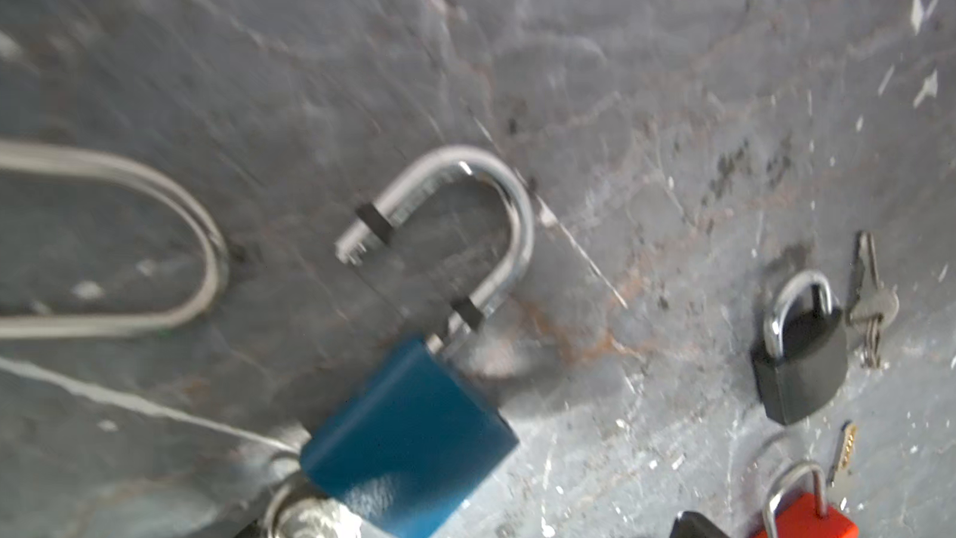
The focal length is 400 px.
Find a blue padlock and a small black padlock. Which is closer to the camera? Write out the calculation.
Blue padlock: at (416, 440), depth ≈ 8.6 cm
Small black padlock: at (802, 353), depth ≈ 13.0 cm
Depths: 8.6 < 13.0
Closer to the camera: blue padlock
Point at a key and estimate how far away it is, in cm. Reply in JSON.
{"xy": [873, 313], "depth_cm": 15.5}
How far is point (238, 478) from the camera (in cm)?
8.9
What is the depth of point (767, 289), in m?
0.130
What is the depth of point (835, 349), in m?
0.134
